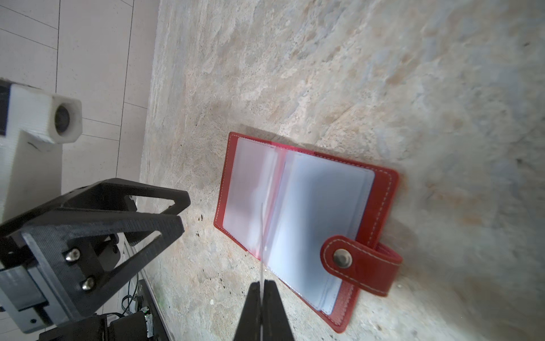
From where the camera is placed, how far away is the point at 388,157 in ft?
0.380

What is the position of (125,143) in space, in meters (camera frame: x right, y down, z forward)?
(-0.388, -0.109, 0.540)

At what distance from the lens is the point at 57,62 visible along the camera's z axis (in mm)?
427

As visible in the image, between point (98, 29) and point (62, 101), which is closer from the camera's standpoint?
point (62, 101)

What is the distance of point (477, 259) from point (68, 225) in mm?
214

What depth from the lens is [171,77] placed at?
38.5 cm

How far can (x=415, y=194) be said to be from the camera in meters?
0.106

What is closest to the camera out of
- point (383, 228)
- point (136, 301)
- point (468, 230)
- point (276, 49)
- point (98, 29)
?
point (468, 230)

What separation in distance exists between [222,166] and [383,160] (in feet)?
0.578

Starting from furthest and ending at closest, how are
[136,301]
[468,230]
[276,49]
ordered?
[136,301], [276,49], [468,230]

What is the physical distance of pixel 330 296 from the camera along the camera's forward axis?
0.132 metres

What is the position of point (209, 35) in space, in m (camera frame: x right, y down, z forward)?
(-0.078, -0.203, 0.280)

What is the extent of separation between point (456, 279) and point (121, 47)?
70.5 centimetres

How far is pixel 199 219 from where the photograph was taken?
27.7 centimetres

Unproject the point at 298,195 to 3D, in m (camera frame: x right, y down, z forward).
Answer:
(0.029, 0.009, 0.155)

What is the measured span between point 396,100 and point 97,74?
64.0cm

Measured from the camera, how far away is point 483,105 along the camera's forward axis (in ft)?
0.294

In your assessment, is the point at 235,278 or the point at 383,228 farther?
the point at 235,278

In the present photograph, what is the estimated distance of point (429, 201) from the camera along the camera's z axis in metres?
0.102

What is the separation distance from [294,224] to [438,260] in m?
0.086

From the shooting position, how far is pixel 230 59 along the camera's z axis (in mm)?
239

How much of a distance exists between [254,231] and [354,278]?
0.102 meters

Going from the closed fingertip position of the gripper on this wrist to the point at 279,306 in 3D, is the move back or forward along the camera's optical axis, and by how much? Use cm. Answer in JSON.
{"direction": "back", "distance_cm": 1.9}

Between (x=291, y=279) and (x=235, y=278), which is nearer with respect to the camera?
(x=291, y=279)

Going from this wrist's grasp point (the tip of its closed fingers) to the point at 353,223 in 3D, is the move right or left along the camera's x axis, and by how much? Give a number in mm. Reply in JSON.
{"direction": "right", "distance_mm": 60}

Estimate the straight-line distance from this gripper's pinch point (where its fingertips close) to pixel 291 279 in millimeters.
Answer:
69

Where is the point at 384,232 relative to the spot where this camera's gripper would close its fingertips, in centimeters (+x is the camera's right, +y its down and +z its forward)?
(7.5, -2.3, 2.2)
